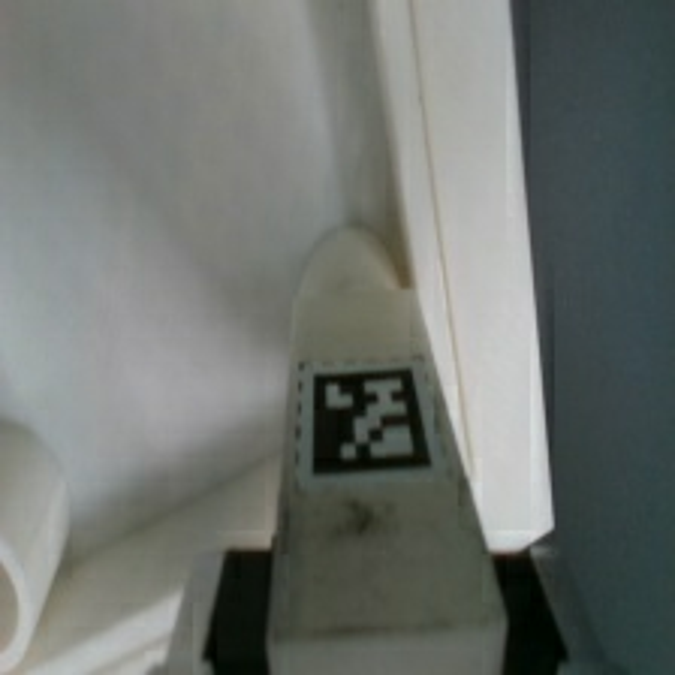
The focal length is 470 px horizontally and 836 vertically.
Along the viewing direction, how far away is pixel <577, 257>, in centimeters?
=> Close to 14.9 cm.
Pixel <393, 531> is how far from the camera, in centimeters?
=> Pixel <393, 531> sits about 6.8 cm away.
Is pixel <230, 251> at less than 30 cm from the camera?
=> Yes
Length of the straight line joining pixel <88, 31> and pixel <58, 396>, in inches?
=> Somewhere around 2.5 in.
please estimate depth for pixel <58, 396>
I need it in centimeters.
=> 14.6 cm, roughly.
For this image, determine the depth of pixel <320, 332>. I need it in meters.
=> About 0.097 m from the camera.
